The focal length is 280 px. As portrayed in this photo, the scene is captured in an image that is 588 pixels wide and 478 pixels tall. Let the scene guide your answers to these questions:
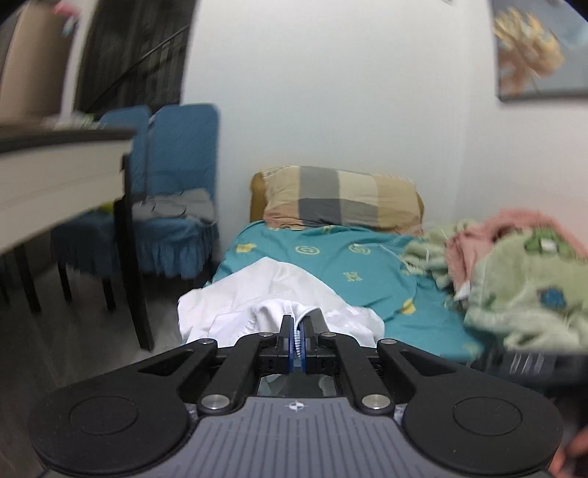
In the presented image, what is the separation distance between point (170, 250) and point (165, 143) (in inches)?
23.49

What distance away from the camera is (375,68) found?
3.650 ft

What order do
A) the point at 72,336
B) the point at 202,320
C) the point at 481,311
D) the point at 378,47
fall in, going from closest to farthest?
the point at 202,320 → the point at 481,311 → the point at 72,336 → the point at 378,47

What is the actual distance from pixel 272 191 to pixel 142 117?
2.634 feet

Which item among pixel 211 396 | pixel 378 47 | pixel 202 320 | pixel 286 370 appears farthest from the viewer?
pixel 378 47

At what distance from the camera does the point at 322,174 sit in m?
1.149

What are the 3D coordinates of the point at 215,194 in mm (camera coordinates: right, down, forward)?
(-415, -323, 1358)

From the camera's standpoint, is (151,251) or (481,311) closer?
(481,311)

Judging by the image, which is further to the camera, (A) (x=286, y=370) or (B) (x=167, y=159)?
(B) (x=167, y=159)

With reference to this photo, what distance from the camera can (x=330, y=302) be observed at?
1.618ft

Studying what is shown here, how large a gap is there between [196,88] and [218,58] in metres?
0.197

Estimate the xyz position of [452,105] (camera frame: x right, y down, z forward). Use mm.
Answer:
(861, -836, 1164)

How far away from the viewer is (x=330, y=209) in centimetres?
106.6

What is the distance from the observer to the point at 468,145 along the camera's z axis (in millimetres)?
1208

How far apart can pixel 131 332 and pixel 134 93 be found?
1.338 metres

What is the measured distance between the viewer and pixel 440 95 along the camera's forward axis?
1146mm

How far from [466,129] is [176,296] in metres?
1.785

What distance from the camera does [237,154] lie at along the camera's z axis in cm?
128.4

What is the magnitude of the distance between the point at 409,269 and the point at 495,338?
40.1 centimetres

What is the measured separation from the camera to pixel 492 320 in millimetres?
434

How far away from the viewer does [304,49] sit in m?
1.079

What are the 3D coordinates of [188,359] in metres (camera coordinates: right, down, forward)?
(-0.035, 0.033, 0.080)
